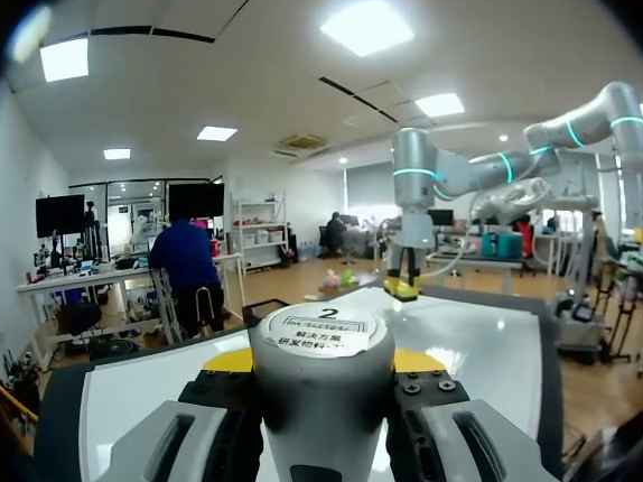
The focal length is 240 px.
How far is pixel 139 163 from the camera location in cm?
391.9

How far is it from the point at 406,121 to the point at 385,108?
23.96 inches

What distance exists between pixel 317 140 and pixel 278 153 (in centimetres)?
109.7

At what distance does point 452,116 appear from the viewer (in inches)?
115.25

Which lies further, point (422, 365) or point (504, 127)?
point (504, 127)

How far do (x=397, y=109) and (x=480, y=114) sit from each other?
1358mm

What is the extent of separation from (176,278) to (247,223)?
3.568 meters

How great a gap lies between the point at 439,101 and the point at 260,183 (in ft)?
13.233

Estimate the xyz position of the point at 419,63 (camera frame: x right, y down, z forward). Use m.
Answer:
(0.989, -1.850, 1.783)

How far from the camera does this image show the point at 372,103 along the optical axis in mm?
2838

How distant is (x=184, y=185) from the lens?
2.075m

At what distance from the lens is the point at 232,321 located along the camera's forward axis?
237.2cm

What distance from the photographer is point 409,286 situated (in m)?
0.563

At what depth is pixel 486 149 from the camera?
3.832 m

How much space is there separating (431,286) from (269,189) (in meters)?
4.990

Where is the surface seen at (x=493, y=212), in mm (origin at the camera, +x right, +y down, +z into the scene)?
(1206, -212, 1344)

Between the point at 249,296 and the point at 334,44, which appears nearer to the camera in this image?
the point at 334,44

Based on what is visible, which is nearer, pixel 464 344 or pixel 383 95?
pixel 464 344

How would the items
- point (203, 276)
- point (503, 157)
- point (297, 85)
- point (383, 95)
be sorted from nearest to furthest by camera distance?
point (503, 157) < point (203, 276) < point (297, 85) < point (383, 95)

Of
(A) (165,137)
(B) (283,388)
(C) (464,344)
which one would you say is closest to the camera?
(B) (283,388)

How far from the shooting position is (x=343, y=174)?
6432mm

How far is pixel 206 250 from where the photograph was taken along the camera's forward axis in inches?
63.40

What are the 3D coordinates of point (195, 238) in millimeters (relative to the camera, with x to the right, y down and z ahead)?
(-932, -26, 1581)
